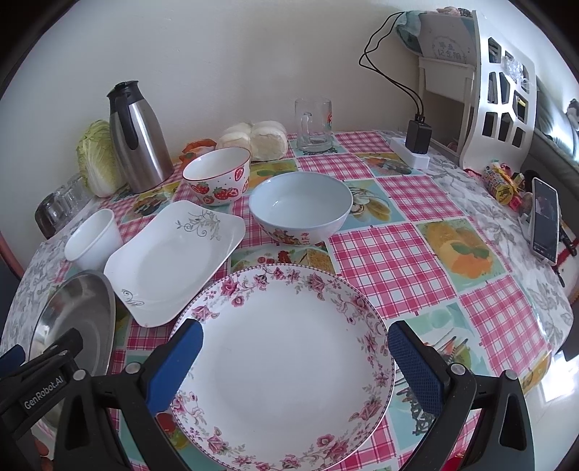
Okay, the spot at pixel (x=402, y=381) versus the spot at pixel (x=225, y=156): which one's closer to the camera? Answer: the spot at pixel (x=402, y=381)
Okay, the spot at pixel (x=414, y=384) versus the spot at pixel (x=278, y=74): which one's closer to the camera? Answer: the spot at pixel (x=414, y=384)
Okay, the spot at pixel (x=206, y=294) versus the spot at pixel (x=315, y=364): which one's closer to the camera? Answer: the spot at pixel (x=315, y=364)
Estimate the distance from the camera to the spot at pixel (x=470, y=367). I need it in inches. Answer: 5.5in
